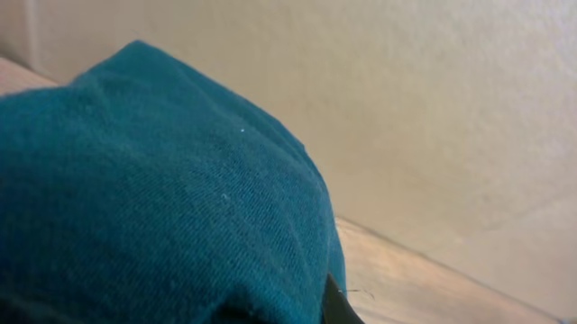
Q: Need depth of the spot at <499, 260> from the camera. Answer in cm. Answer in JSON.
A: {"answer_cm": 66.8}
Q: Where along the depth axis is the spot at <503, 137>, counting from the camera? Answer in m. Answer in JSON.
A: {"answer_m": 0.405}
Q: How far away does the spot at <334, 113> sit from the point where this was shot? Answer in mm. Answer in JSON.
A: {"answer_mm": 408}
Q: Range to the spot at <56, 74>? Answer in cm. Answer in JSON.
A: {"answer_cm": 41.9}
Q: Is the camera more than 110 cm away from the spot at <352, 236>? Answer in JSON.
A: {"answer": false}
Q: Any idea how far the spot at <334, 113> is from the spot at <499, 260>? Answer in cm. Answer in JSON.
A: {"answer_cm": 57.5}
